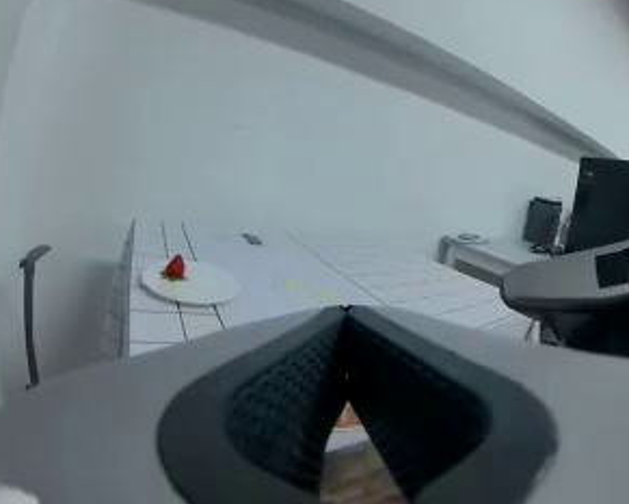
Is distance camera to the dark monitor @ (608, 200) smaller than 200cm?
yes
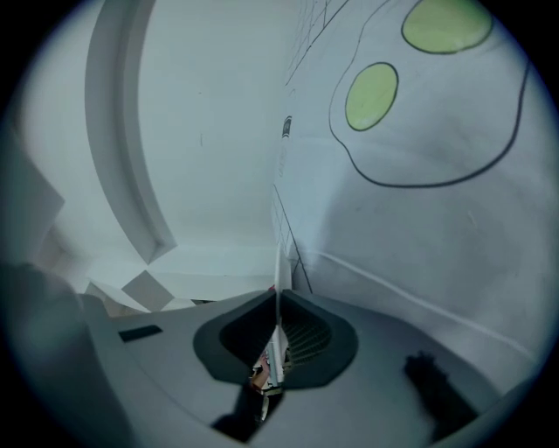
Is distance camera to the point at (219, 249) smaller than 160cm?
yes
